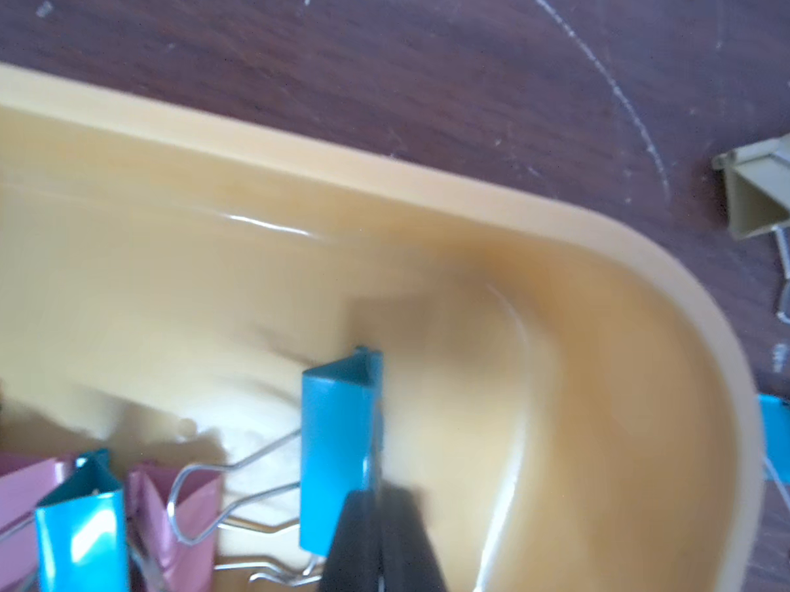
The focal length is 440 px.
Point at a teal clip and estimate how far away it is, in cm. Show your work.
Location: (337, 448)
Endpoints: (301, 451), (380, 453)
Span in pixels = sqrt((380 - 301)^2 + (453 - 451)^2) = 79 px
True span: about 2.2 cm
Depth = focal length * true span / span in pixels = 440 * 2.2 / 79 = 12.3 cm
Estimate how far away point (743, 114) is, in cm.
14.7
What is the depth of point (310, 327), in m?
0.143
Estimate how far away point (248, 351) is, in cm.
14.2
